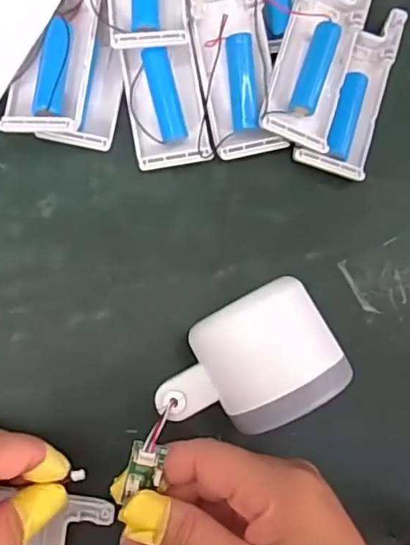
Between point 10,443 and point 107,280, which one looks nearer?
point 10,443

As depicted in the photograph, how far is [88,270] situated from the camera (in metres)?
0.288

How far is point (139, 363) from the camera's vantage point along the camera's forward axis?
0.937 feet

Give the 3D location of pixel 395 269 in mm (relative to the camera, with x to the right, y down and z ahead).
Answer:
(103, -2, 317)

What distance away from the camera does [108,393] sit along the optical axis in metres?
0.280

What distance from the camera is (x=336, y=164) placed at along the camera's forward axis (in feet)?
1.025

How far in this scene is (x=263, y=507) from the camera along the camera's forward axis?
222 millimetres

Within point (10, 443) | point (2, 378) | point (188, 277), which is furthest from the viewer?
point (188, 277)

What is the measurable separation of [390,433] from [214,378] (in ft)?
0.351

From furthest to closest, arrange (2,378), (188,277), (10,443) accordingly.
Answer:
(188,277) > (2,378) > (10,443)

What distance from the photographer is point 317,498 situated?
0.227 m

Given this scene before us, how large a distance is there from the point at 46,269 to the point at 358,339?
0.552ft

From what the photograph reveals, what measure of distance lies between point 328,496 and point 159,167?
17.7 cm

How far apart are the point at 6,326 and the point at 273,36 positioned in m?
0.211

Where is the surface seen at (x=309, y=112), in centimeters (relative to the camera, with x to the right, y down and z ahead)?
(5.4, -8.4, 30.2)

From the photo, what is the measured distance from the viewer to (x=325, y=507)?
0.228 metres

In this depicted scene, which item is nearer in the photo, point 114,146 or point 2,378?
point 2,378

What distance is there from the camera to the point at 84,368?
11.01 inches

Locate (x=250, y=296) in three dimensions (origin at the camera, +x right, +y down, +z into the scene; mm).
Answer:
(19, 11, 247)

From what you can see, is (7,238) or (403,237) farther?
(403,237)

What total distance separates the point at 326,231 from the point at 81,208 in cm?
13.4

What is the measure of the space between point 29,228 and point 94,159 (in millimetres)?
51

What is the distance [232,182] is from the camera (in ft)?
1.006
